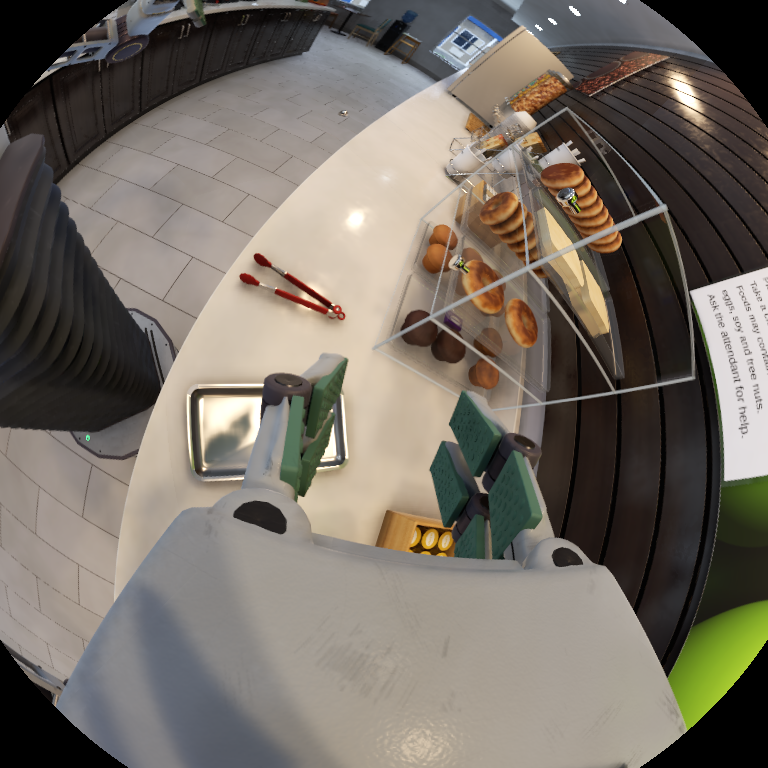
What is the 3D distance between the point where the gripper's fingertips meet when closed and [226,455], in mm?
335

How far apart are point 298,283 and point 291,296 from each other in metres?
0.030

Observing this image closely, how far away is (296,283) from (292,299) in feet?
0.103

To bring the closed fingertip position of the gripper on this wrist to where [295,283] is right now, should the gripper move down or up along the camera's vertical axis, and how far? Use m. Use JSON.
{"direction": "up", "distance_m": 0.195}

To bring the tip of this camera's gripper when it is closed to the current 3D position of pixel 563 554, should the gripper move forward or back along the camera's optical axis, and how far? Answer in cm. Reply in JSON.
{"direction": "back", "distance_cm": 8.8}

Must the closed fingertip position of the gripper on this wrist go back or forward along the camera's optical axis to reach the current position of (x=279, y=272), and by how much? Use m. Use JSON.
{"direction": "forward", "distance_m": 0.303}

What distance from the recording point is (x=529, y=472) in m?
0.072

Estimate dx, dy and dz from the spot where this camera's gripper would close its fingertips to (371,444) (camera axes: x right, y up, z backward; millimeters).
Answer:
(-26, -83, -354)

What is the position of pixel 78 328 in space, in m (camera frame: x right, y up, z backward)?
(-0.496, 0.090, -0.246)

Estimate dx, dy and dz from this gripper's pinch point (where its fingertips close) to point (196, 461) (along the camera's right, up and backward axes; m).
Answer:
(-0.269, -0.087, -0.194)

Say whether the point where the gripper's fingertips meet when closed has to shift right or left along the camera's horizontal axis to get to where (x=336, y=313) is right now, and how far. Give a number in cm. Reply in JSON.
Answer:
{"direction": "left", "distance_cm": 8.4}

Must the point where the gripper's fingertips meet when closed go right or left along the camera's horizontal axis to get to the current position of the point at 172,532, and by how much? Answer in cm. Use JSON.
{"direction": "left", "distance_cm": 3.1}

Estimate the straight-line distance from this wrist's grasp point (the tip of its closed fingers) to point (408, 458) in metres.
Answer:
0.409

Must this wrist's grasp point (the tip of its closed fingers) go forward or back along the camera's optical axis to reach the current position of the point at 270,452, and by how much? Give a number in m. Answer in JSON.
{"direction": "back", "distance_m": 0.074}

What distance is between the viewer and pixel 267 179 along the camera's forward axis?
4.536 ft

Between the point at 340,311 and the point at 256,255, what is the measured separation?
0.179m

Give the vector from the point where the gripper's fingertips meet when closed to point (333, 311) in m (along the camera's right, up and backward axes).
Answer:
(-0.089, 0.146, -0.327)

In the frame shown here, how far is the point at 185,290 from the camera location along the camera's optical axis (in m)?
1.085

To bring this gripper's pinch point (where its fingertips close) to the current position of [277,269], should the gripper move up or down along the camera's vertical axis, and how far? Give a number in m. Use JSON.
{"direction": "up", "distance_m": 0.218}

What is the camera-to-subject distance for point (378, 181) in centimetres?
60.7
